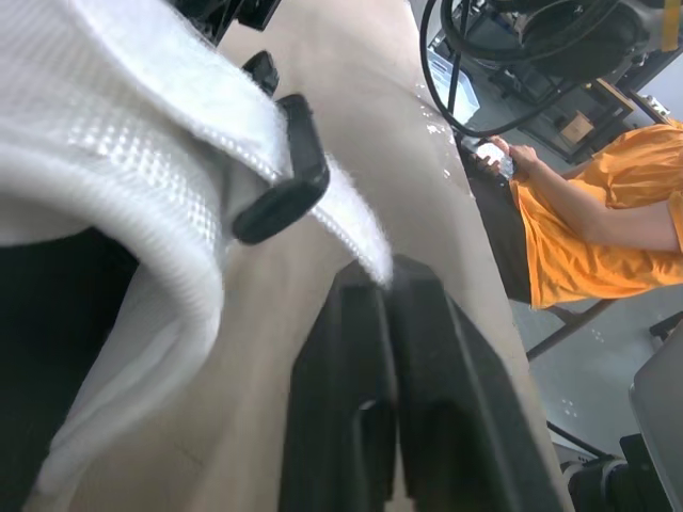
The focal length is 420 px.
I'd like the distance from the camera to the orange shirt at (587, 268).
91.0 cm
For this image, is point (612, 166) less than 200 cm away from the camera?
yes
Estimate the camera's range to point (573, 281).
92.8 cm
Compute the depth of point (497, 317) in camera coordinates.
20.0 cm
i need the depth for point (629, 271)
89.3 cm
